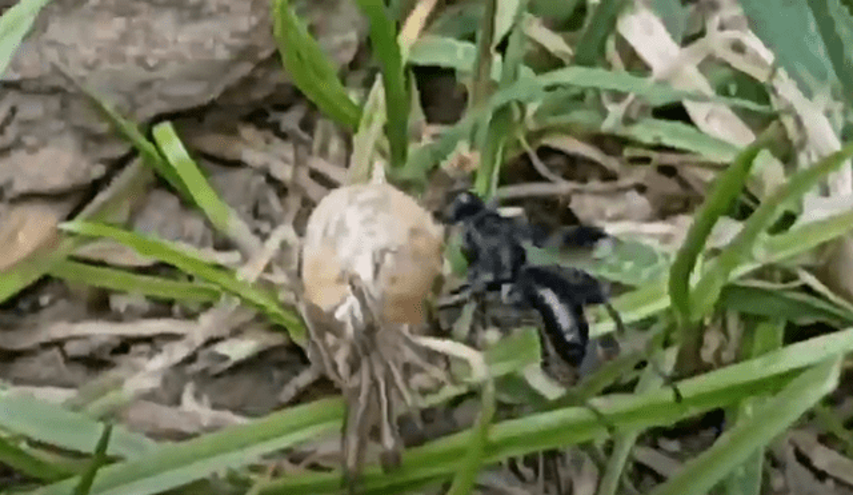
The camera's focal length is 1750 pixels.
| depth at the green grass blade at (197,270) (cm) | 13 |
